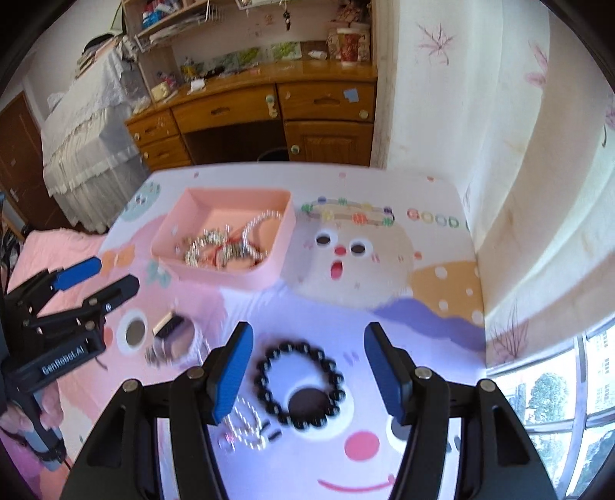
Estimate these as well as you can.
Is the surface at (265,81) at a shallower depth than the surface at (442,280)?
=> no
camera to the surface at (279,80) distance pls
=> 61.2 cm
Which is nearer to us in this shot, the surface at (398,135) or the surface at (412,237)?
=> the surface at (412,237)
need distance the surface at (130,343) to the surface at (265,81)
=> 83.0 cm
Estimate depth: the surface at (130,343).
=> 24.0 cm
Say the depth of the surface at (483,329).
=> 21.0 cm
Estimate the real-world distance between the surface at (279,80) and the surface at (483,329).
=> 85.8 cm
